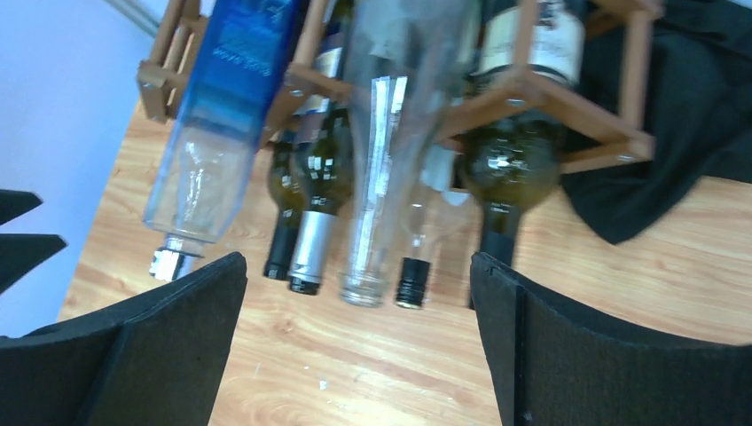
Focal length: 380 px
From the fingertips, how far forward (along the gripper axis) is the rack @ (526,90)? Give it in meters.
About 0.108 meters.
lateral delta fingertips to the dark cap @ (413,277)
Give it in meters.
Best guess: 0.044 meters right.
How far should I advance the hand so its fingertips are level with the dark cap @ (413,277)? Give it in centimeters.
Estimated 10.3 centimeters.
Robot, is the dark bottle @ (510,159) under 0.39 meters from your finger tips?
Yes
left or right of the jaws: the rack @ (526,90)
I'm going with right.
